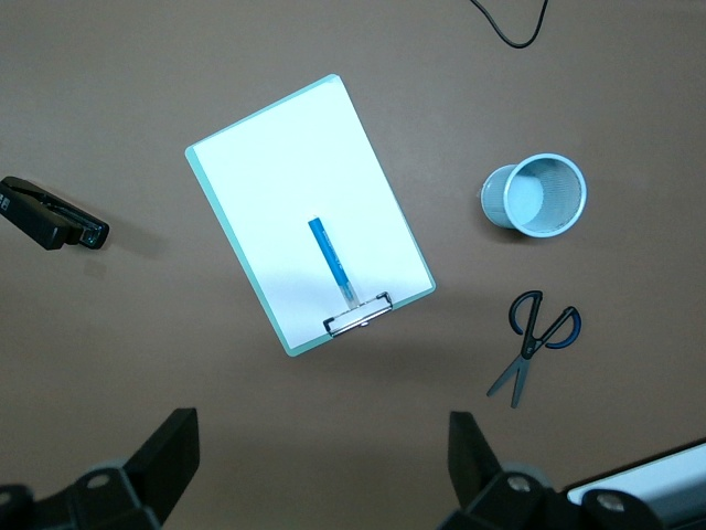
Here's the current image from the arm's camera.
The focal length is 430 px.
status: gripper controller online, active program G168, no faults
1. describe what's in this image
A brown-grey surface seen from above with a clipboard holding paper and a blue pen, a pen cup, open scissors, a black stapler and part of a cable, with dark gripper fingers at the bottom edge.
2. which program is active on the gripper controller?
The active program is G168.
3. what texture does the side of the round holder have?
fine mesh
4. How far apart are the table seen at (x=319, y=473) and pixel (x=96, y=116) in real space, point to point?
around 569 mm
